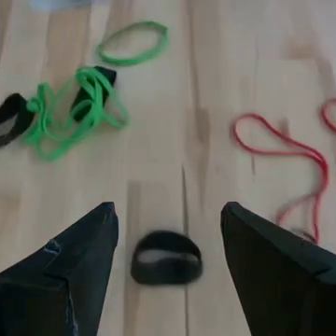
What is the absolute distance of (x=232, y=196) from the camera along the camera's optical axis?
237 mm

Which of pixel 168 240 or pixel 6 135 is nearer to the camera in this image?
pixel 168 240

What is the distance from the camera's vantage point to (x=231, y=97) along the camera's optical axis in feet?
0.869

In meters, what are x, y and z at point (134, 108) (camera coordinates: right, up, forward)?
(-0.030, 0.052, 0.263)

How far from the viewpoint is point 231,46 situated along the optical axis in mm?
282

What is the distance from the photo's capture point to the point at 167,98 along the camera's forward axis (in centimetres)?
26.6

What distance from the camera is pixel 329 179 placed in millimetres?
241

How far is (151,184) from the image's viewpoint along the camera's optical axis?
0.242m

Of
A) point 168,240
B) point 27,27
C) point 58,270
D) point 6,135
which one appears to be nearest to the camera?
point 58,270

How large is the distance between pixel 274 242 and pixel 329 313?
0.070 feet

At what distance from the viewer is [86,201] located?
0.779 ft

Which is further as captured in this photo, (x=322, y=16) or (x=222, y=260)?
(x=322, y=16)

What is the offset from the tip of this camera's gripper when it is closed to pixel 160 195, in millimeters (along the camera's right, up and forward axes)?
(-9, -4, 129)

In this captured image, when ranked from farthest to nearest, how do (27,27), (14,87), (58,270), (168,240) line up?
(27,27) > (14,87) > (168,240) > (58,270)

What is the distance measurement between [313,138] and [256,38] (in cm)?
10.7

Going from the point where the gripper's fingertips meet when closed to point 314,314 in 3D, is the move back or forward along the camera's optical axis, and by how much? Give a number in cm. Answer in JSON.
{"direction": "back", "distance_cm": 4.8}

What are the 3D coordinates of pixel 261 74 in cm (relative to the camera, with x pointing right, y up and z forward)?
(8.1, 8.1, 27.1)

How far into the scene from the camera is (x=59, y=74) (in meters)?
0.276

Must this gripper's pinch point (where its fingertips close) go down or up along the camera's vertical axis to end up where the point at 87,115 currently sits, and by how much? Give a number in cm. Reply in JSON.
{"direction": "up", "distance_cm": 5.9}

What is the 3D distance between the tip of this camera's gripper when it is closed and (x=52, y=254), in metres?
0.052

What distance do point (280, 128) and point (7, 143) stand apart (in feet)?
0.750

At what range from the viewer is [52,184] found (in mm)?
243

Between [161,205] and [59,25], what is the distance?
20.9cm

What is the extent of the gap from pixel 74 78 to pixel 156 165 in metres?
0.113

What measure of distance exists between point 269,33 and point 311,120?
94mm

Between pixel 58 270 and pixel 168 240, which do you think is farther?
pixel 168 240

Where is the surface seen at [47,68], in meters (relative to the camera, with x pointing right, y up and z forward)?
(-0.115, 0.094, 0.279)
